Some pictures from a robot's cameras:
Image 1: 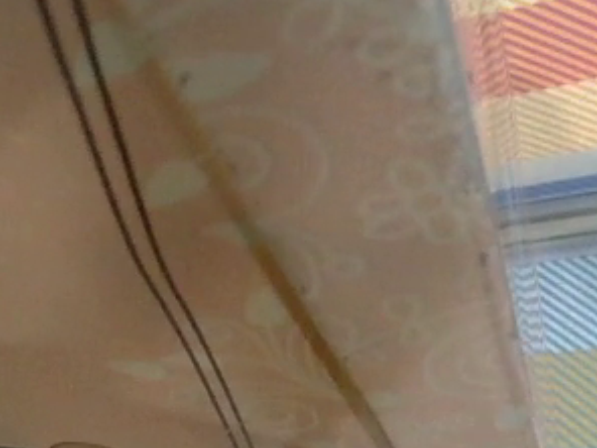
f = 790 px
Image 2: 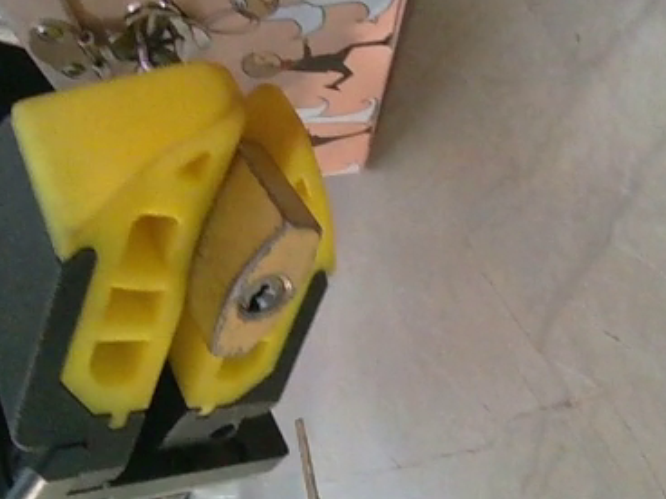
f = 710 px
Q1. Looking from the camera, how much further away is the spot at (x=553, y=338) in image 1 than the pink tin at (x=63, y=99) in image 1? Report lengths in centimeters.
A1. The spot at (x=553, y=338) in image 1 is 64.1 cm farther back.

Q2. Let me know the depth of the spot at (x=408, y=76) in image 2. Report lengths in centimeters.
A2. Depth: 24.4 cm.

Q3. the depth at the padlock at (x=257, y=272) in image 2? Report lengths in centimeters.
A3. Roughly 11.5 cm from the viewpoint.

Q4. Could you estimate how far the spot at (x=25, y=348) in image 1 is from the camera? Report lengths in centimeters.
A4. 7.8 cm or so.

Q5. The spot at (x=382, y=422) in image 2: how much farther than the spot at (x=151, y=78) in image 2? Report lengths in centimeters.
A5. Around 14.4 cm deeper.

